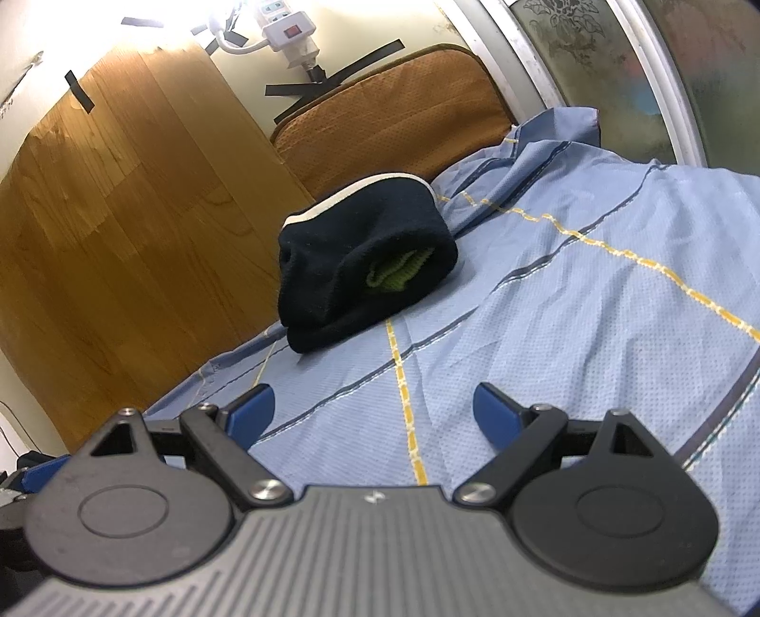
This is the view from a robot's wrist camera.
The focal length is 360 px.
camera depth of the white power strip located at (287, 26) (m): 0.355
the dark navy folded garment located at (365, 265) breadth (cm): 15.7
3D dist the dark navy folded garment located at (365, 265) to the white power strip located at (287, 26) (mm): 363
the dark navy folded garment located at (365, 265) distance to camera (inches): 11.5
